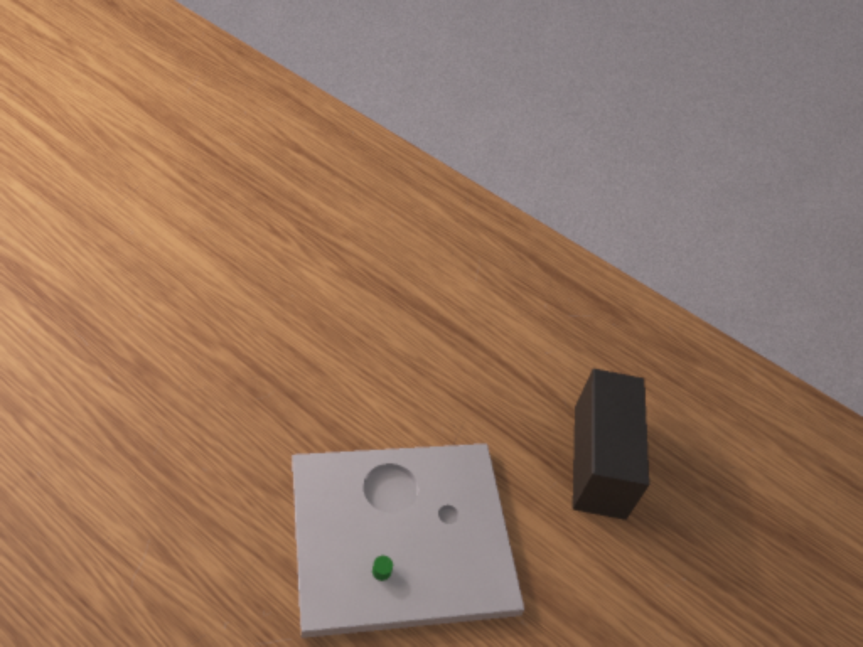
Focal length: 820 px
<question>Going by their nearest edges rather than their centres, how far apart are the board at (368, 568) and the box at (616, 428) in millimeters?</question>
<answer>51 mm.</answer>
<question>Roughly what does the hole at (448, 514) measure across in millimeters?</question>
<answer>13 mm.</answer>
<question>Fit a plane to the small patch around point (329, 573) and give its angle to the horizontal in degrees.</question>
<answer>0°.</answer>
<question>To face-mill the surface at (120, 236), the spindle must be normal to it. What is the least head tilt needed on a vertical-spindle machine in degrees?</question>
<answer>0°.</answer>
